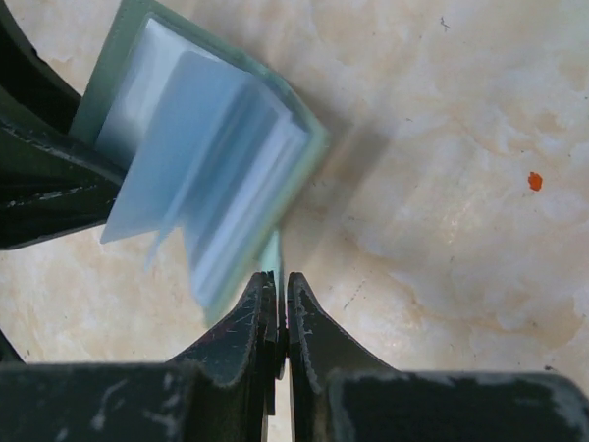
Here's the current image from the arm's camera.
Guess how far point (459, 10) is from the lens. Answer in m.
It's 0.171 meters away.
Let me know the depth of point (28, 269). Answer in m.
Estimated at 0.360 meters.
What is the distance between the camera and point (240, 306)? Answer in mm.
That's 107 millimeters.
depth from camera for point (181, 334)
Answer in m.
0.264 meters or so.
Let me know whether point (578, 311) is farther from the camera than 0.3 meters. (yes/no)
No.
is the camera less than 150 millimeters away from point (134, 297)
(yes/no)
No.
